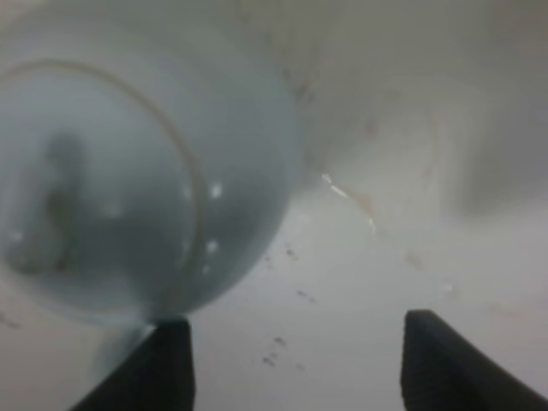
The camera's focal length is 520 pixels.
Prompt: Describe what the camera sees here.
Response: A blurry, rounded, pale grey-blue object with a shiny surface and a thin brownish line fills the upper left. It is over a whitish surface marked with small dark specks and brownish stains. Two dark gripper fingers poke in from the bottom edge.

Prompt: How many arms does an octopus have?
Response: Eight

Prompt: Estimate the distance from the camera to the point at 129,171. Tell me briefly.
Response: It's 169 mm away.

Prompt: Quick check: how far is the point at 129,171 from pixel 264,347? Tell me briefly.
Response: It's about 78 mm.

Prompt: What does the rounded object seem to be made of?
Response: Possibly glazed ceramic or plastic

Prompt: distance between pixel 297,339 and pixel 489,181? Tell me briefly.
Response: Looks like 83 mm.

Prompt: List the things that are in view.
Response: Rounded grey-blue object, stained whitish surface, two dark gripper fingers

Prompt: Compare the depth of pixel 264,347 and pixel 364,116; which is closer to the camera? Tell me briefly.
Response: Pretty sure it's pixel 364,116.

